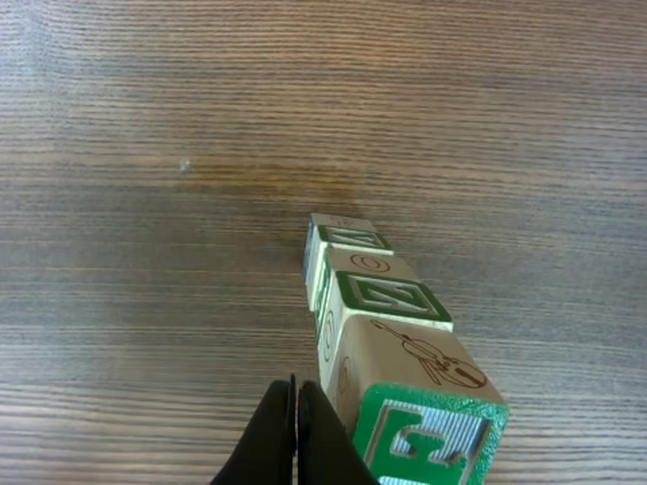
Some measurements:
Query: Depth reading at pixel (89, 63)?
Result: Looks like 20.2 centimeters.
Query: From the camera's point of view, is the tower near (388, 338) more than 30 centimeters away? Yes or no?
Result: No
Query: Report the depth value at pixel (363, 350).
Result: I'd say 9.9 centimeters.
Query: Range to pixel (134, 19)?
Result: Somewhere near 19.9 centimeters.
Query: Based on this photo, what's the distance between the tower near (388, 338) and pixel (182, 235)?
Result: Best guess: 15.5 centimeters.
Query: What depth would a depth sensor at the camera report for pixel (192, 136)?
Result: It's roughly 21.5 centimeters from the lens.
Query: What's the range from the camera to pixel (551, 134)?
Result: Approximately 22.7 centimeters.
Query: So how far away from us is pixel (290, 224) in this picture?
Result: It's about 23.0 centimeters away.
